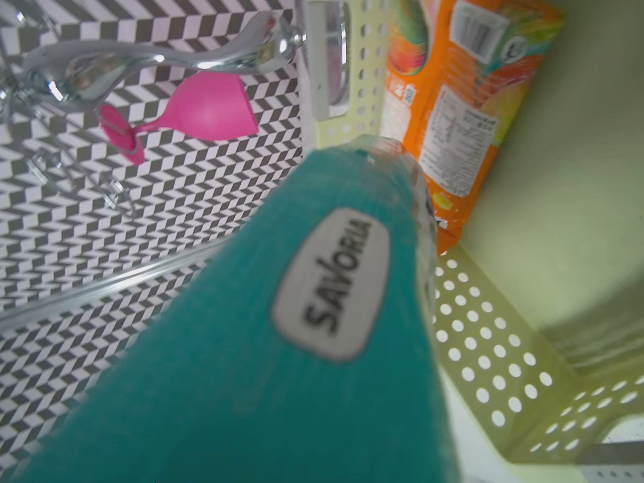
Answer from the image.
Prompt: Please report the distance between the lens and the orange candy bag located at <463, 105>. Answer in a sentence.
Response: The distance from the camera to the orange candy bag located at <463, 105> is 0.163 metres.

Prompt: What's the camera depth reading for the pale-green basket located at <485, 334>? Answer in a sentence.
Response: The distance from the camera to the pale-green basket located at <485, 334> is 0.191 metres.

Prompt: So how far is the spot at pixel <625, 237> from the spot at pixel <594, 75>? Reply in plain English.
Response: Straight-line distance, the spot at pixel <625, 237> to the spot at pixel <594, 75>: 0.077 metres.

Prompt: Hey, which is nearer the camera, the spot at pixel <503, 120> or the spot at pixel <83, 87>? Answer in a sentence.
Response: In the comparison between the spot at pixel <503, 120> and the spot at pixel <83, 87>, the closer to the camera is the spot at pixel <503, 120>.

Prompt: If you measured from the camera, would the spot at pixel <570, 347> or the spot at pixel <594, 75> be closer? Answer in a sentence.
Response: Of the spot at pixel <570, 347> and the spot at pixel <594, 75>, the shallower in depth is the spot at pixel <594, 75>.

